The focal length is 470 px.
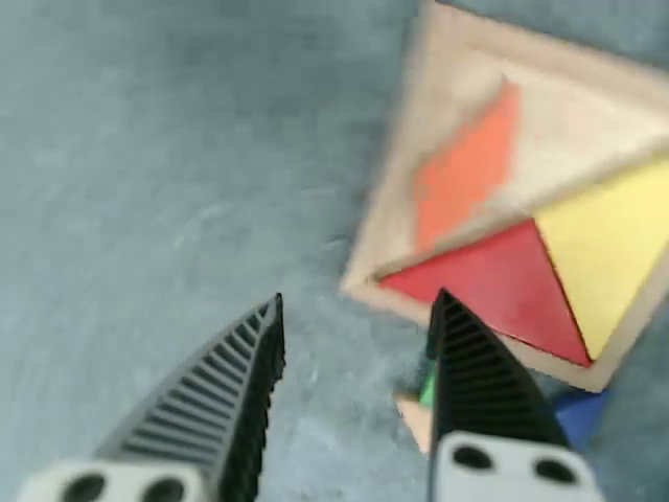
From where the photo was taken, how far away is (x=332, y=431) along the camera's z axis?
0.25 m

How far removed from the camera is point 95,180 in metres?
0.23

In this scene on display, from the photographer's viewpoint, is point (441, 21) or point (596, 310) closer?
point (441, 21)

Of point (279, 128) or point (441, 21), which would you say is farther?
point (279, 128)

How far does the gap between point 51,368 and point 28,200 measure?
0.10m

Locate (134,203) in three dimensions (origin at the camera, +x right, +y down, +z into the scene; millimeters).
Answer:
(-95, -24, 228)

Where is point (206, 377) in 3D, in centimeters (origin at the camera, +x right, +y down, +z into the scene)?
(-2.6, 2.5, 9.7)

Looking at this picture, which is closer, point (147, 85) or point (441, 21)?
point (441, 21)

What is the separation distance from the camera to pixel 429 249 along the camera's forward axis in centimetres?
20.7

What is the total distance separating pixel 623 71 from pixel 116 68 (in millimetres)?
204

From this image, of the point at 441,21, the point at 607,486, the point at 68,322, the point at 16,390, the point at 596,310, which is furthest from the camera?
the point at 16,390

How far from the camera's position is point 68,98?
216 millimetres

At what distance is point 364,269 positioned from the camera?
0.688 feet

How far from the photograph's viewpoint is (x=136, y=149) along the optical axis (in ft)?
0.72

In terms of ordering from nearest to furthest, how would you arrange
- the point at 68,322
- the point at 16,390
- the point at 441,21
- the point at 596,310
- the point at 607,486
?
the point at 441,21 < the point at 596,310 < the point at 607,486 < the point at 68,322 < the point at 16,390

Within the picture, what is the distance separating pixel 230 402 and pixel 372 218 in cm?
12.5

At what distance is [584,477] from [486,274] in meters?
0.14

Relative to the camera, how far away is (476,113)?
18.3 cm

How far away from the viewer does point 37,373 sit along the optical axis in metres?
0.28

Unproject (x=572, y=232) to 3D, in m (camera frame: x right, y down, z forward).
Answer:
(0.096, -0.009, 0.189)

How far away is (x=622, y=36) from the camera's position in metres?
0.17

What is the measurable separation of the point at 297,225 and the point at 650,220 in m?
0.14

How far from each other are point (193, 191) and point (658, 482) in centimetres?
26.1
